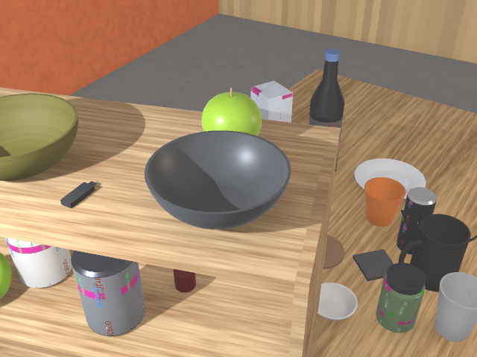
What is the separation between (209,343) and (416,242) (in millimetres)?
465

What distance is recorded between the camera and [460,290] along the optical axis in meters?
0.896

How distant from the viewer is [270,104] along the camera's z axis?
1.201m

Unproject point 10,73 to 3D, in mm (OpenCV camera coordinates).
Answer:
(-1367, -631, 3183)

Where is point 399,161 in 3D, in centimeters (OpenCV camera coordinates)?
(39.2, -4.1, 129.4)

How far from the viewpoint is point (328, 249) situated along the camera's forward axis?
3.480ft

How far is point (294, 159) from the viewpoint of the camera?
62.2 cm

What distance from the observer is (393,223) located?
1130 mm

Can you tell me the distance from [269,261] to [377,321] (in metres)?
0.512

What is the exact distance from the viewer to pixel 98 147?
2.118 ft

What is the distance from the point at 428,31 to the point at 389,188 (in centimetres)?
338.1

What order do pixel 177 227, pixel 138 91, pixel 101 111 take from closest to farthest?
pixel 177 227 → pixel 101 111 → pixel 138 91

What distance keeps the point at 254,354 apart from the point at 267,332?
0.115 ft

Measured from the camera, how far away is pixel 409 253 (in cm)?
104.7

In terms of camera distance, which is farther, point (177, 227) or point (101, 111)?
point (101, 111)

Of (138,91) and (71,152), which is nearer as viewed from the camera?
(71,152)

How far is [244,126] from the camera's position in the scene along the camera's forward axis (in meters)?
0.600

